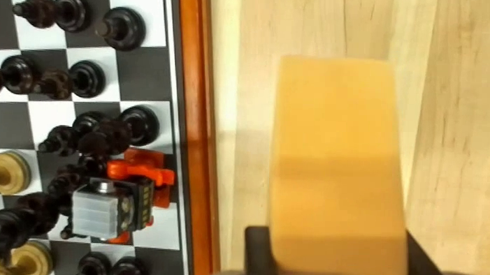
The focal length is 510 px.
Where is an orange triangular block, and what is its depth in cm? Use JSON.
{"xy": [339, 155], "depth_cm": 15.6}
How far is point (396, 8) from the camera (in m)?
0.35
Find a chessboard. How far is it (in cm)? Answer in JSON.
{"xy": [200, 128], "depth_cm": 38.8}
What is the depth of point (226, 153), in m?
0.41
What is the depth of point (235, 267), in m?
0.43
